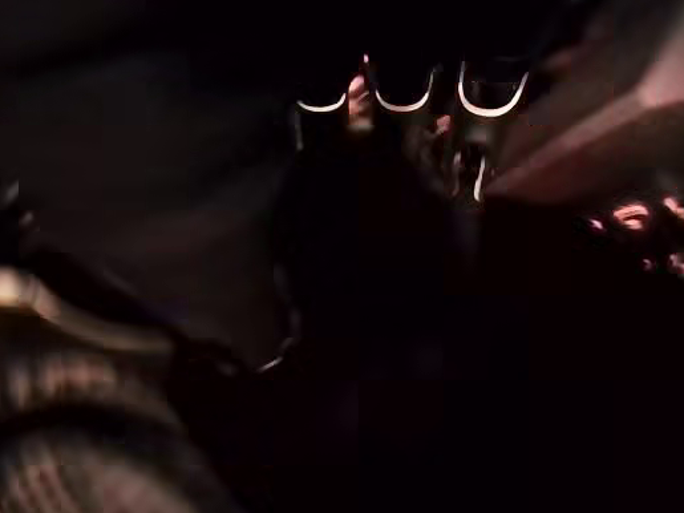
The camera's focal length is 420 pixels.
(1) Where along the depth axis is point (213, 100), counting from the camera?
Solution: Its depth is about 7.1cm.
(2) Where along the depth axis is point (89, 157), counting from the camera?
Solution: Its depth is about 7.0cm.
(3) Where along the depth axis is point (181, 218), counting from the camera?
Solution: Its depth is about 7.9cm.
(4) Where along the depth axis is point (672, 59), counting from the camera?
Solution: Its depth is about 7.7cm.
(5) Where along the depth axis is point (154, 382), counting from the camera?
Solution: Its depth is about 9.3cm.
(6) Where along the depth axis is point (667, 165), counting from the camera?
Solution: Its depth is about 8.2cm.
